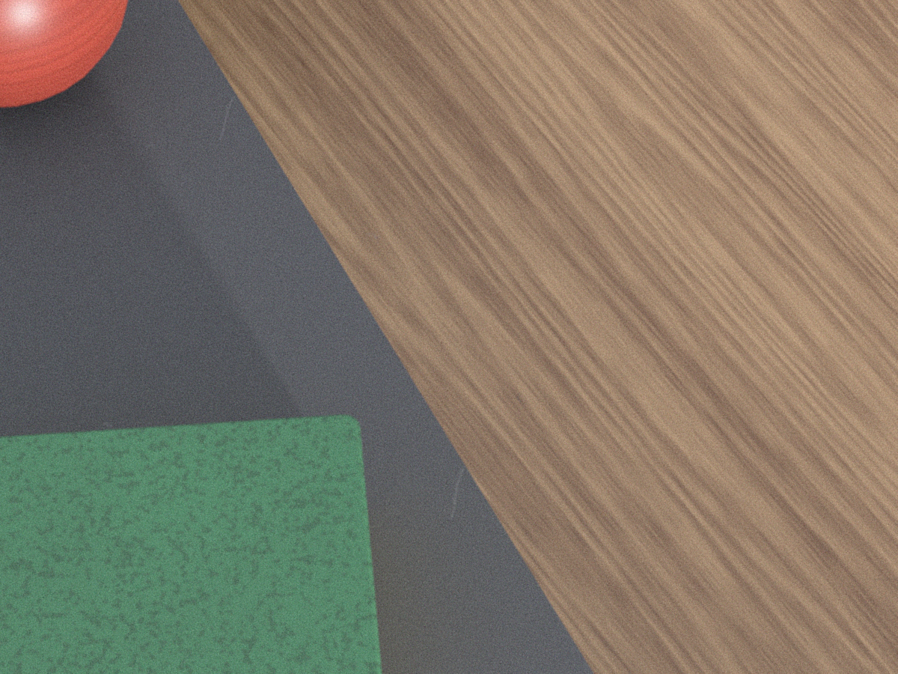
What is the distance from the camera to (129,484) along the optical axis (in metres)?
0.743

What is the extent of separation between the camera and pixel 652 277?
103.7 centimetres

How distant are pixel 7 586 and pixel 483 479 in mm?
287

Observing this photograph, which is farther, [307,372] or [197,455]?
[307,372]

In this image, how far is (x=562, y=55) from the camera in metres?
1.088

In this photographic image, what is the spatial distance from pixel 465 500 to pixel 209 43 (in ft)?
1.115

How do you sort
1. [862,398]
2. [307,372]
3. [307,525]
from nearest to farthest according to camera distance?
1. [307,525]
2. [307,372]
3. [862,398]

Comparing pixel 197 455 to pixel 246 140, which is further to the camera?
pixel 246 140

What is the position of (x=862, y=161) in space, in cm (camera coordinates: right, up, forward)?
(13.2, 5.6, 106.5)

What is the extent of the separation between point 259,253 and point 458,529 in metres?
0.094

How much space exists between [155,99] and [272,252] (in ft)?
0.188

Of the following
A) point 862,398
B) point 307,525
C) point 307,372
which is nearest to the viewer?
point 307,525

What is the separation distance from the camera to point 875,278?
1039mm

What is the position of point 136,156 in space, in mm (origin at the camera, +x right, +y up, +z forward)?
(-79, 46, 844)

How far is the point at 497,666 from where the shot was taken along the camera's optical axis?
762 mm

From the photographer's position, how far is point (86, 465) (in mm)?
746

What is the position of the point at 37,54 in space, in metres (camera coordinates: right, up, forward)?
(-0.100, 0.069, 0.812)

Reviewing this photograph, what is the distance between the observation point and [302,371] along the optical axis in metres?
0.808

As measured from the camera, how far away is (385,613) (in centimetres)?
76.9

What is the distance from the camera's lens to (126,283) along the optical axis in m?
0.822

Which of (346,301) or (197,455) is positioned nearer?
(197,455)

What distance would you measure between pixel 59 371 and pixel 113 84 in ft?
0.295

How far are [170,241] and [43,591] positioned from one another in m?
0.131
